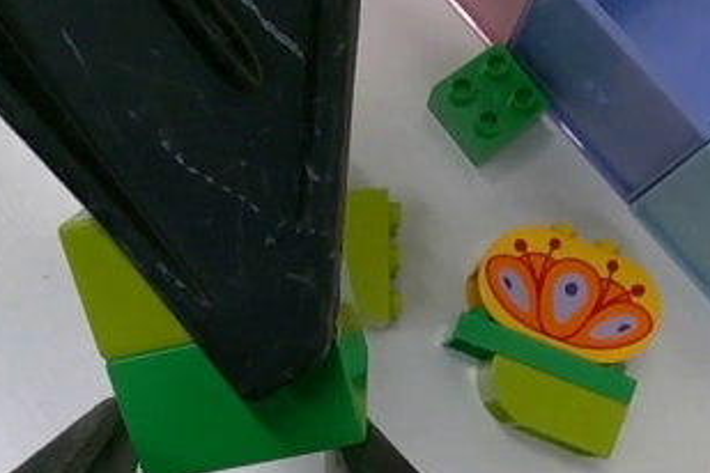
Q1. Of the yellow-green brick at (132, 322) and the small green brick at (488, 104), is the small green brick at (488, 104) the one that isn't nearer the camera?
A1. yes

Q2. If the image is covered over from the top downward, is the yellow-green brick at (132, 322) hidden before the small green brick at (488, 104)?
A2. no

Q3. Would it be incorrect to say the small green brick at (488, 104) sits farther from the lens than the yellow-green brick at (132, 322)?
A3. no

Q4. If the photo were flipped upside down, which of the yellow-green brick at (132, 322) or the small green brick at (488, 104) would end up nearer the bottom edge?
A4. the small green brick

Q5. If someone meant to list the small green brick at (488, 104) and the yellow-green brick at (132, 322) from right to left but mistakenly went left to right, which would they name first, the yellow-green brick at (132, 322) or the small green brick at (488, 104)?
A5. the yellow-green brick

